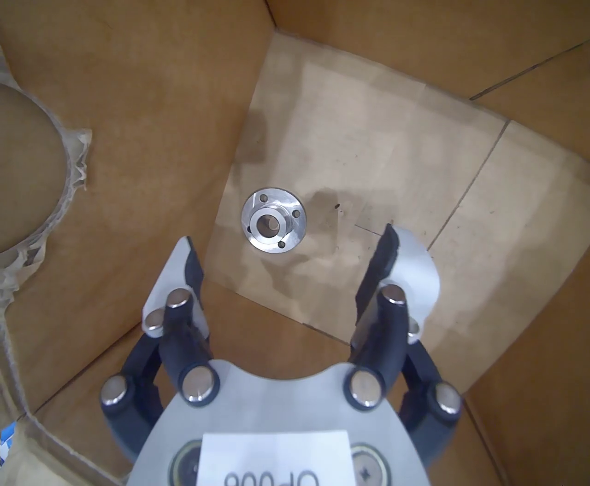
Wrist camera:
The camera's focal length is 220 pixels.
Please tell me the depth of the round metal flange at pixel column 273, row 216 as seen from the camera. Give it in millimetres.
Around 182 millimetres

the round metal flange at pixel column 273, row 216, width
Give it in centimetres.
Around 5.5 centimetres

